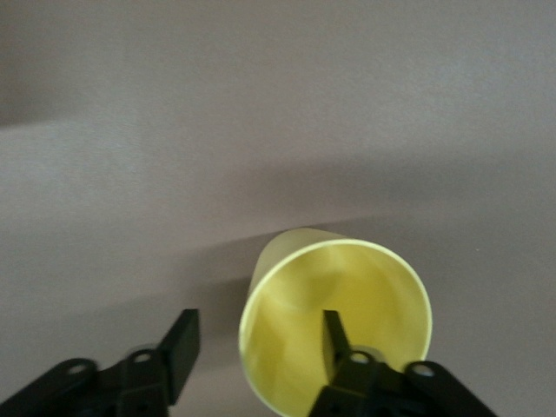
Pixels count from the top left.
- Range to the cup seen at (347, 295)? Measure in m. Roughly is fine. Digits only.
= 0.20
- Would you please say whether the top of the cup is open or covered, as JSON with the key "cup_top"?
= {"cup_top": "open"}
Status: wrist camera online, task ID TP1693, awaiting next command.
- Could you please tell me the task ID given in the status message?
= TP1693
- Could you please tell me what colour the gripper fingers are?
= Black
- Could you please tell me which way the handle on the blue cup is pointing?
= The cup in view is yellow rather than blue, and no handle can be seen on it.
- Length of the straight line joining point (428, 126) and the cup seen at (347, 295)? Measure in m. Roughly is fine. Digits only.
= 0.11
